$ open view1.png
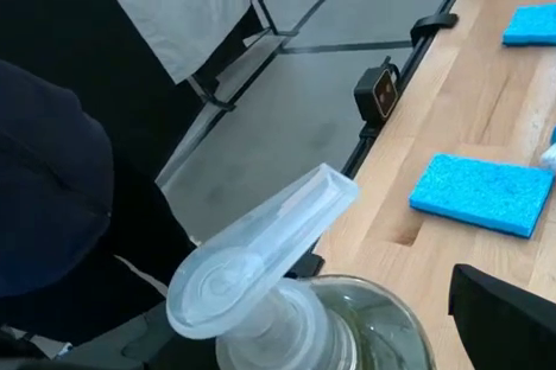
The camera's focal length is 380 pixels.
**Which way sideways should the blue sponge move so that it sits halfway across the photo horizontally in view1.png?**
Left

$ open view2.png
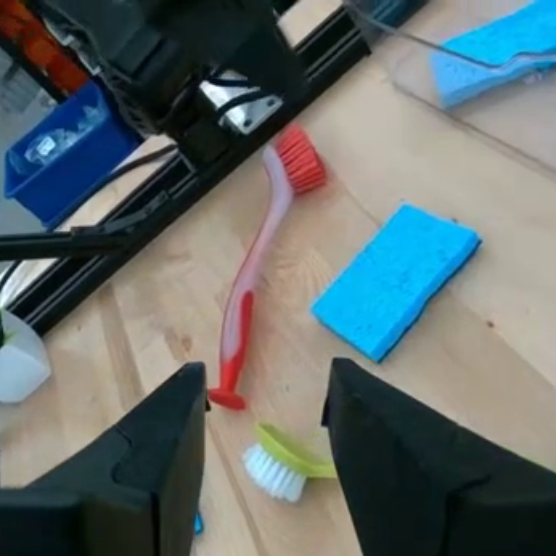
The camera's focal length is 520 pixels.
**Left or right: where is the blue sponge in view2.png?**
Right

